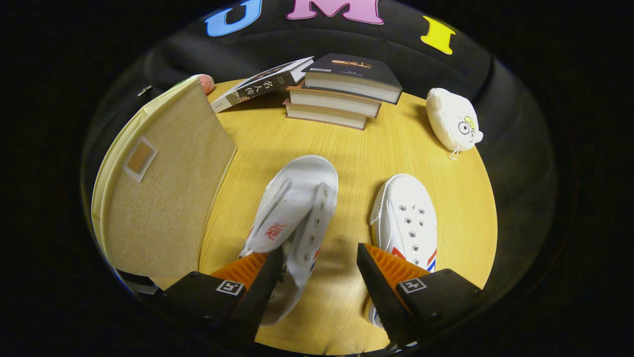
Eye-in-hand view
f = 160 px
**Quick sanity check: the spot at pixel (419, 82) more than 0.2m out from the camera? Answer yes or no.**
yes

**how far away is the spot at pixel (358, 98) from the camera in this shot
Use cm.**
Approximately 23.7cm.

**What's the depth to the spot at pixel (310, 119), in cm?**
Around 30.8cm.

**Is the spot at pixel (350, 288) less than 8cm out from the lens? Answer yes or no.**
no

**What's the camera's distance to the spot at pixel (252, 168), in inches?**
About 10.1in.

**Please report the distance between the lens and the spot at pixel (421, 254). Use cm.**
Roughly 13.9cm.

